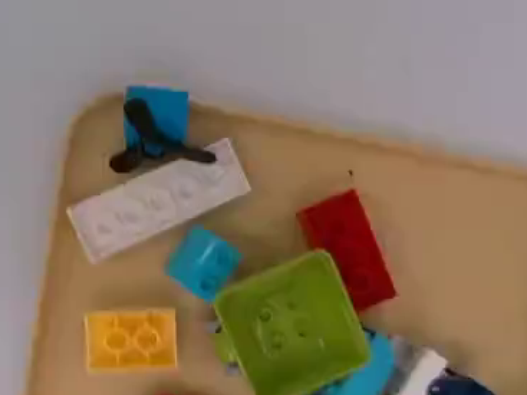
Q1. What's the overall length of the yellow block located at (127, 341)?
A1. About 1.8 inches.

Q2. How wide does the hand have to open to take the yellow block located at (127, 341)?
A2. About 1.2 inches.

